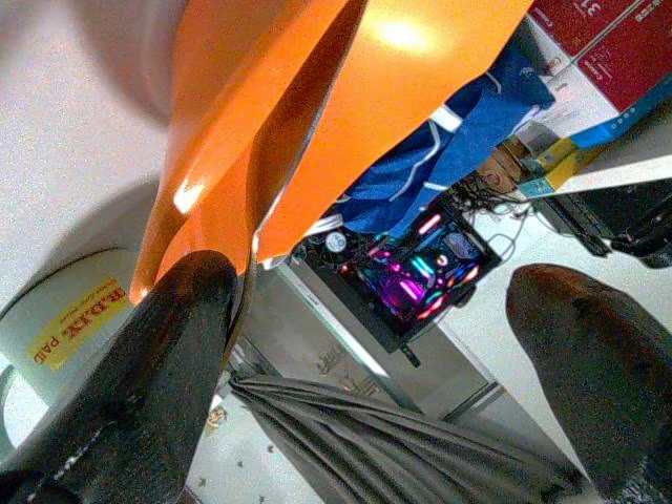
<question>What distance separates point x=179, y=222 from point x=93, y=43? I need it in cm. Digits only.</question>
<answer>5.4</answer>
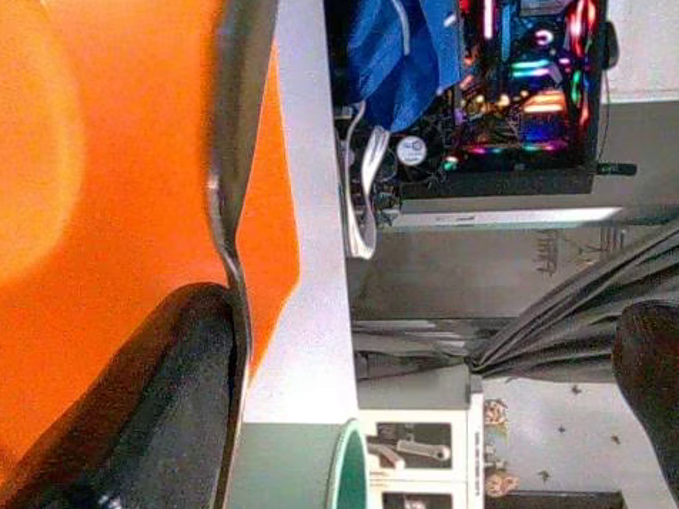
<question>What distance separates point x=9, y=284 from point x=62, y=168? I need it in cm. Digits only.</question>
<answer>3.9</answer>
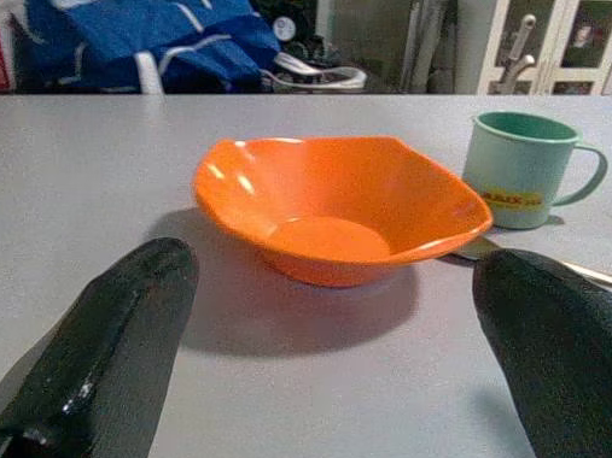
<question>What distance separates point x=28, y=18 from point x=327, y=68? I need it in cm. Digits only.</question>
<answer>50.3</answer>
